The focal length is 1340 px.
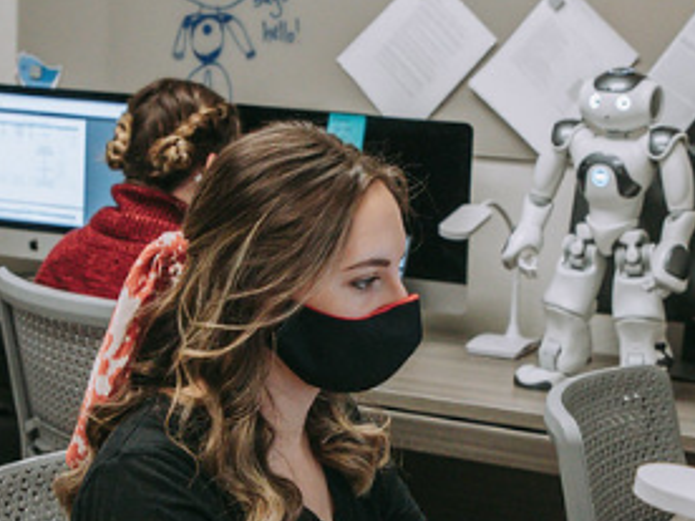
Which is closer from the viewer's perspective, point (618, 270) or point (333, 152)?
point (333, 152)

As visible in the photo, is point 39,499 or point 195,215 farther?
point 39,499

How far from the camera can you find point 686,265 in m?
2.29

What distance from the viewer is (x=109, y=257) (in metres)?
2.30

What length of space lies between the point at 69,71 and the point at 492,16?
1.06 meters

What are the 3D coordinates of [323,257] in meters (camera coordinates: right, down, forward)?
(-0.02, 0.00, 1.10)

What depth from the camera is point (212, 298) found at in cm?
110

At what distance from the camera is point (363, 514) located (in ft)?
4.04

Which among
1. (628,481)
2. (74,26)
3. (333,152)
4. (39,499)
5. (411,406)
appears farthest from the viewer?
(74,26)

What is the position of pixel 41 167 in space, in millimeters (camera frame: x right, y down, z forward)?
(-686, -208, 3026)

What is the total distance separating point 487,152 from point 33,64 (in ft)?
3.72

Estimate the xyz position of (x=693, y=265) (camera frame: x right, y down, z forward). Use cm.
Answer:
(63, 1, 245)

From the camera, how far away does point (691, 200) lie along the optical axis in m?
2.30

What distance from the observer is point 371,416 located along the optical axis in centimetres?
139

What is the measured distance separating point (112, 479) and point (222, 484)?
87 mm

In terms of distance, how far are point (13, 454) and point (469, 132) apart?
3.50 ft

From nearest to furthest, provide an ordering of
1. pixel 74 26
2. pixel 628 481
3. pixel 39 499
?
pixel 39 499 < pixel 628 481 < pixel 74 26

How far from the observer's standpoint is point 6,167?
3.07 m

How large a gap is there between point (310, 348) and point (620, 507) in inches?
29.9

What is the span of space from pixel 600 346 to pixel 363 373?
1644mm

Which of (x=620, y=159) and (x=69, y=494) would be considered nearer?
(x=69, y=494)

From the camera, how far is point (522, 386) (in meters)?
2.34

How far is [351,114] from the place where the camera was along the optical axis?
8.98 feet
